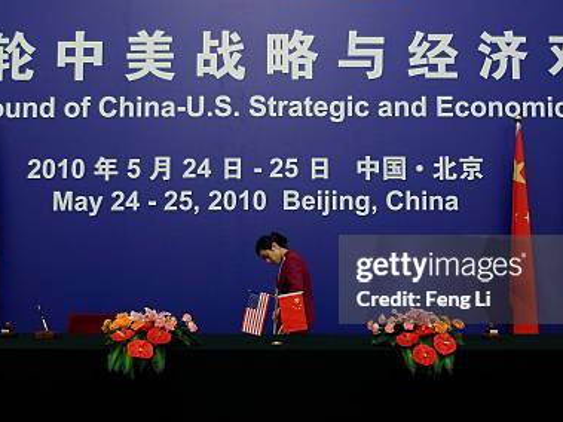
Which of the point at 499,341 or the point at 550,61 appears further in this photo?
the point at 550,61

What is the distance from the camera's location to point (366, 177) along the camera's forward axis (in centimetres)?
579

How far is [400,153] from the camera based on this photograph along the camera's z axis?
229 inches

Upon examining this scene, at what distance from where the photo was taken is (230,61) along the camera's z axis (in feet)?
19.0

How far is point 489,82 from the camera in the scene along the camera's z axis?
5832 mm

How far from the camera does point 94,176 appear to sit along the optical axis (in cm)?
575

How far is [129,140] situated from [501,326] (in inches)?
116

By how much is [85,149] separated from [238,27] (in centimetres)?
143

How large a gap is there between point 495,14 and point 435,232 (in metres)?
1.66

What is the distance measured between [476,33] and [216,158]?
82.8 inches

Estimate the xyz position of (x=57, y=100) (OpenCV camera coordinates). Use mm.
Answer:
(-1637, -806, 5779)

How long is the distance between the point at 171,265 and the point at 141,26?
176 cm

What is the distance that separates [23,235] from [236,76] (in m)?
1.93

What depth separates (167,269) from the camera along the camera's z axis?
18.9ft

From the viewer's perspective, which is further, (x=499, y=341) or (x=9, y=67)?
(x=9, y=67)

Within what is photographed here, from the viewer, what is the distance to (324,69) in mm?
5800

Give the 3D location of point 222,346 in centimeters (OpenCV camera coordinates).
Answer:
(-23, 53, 317)

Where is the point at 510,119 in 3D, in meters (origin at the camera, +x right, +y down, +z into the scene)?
(1.65, -0.66, 5.84)

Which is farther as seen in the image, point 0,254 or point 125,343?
point 0,254

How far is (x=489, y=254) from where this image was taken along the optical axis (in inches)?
226

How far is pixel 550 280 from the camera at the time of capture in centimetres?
574
